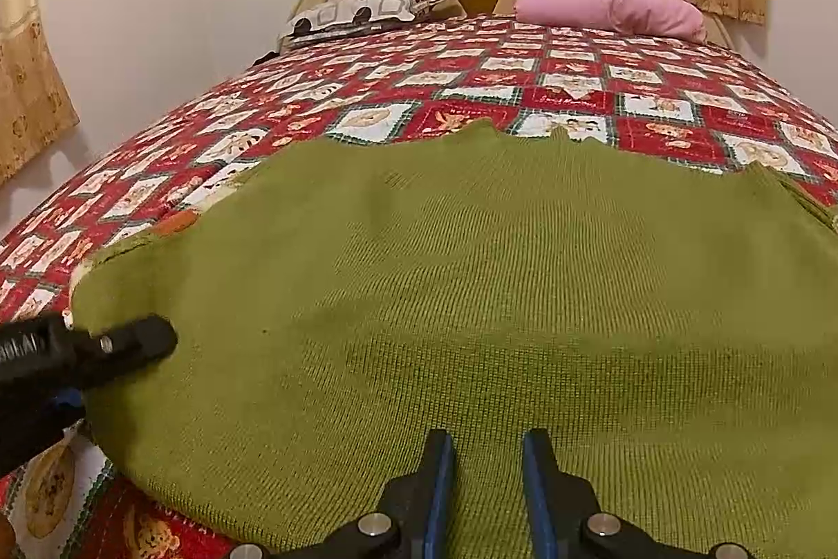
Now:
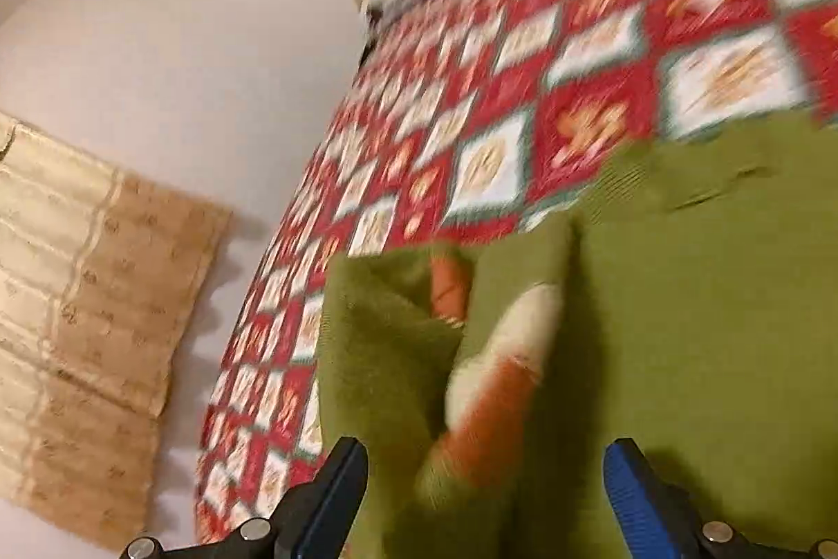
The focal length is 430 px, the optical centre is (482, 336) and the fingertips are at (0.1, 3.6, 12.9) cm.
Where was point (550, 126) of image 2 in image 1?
[429, 114]
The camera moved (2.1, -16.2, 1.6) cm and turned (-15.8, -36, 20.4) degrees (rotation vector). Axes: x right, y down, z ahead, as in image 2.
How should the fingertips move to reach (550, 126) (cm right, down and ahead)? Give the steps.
Match in image 1: (429, 114)
Lens distortion: large, but it has little effect on this depth
With the camera's turn undone = (429, 114) rotated by (15.8, 36, -20.4) degrees = (603, -102)
Shift in y = -102 - 126 = -228 px
Pixels from centre = -102 - 336 = -438 px
Depth = (focal length · move down - pixels from centre · move ahead) / shift = (430 · (-16.2) - (-438) · 1.6) / (-228) = (-6966 - (-700.8)) / (-228) = -6265.2 / (-228) = 27.5 cm
Right of the camera ≈ 4.8 cm
Down from the camera ≈ -14.9 cm
From the fingertips = (right, down, depth) - fingertips = (4.8, -14.9, 27.5) - (0.1, 3.6, 12.9) = (4.7, -18.5, 14.6) cm
Would the fingertips close on that exact spot? no
